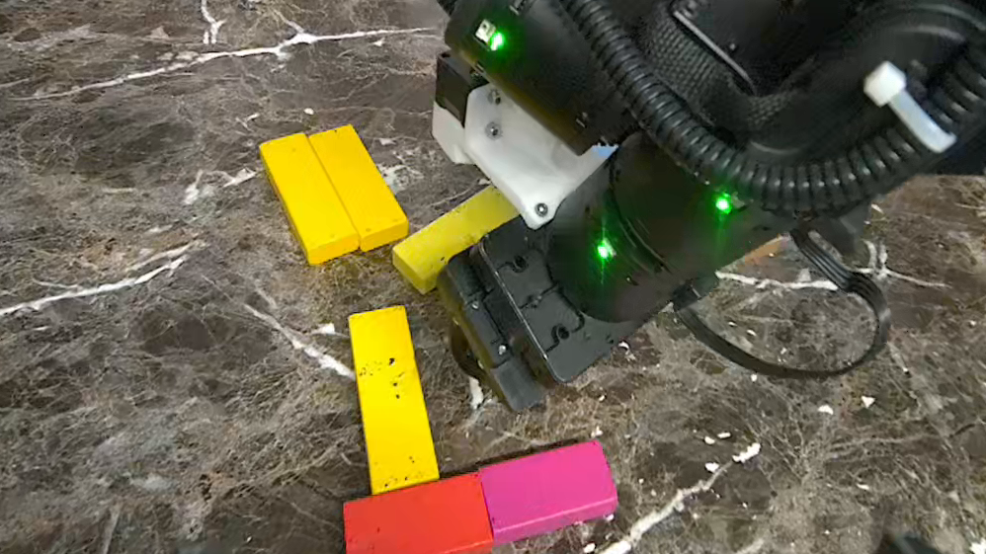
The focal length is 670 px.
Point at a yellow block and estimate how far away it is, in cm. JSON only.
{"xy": [394, 395], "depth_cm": 32.0}
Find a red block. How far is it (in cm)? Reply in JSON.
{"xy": [417, 528], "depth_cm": 28.0}
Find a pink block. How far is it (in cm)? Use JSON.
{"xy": [551, 490], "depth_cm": 30.0}
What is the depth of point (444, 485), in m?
0.29
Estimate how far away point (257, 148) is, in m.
0.44
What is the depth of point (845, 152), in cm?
15.7
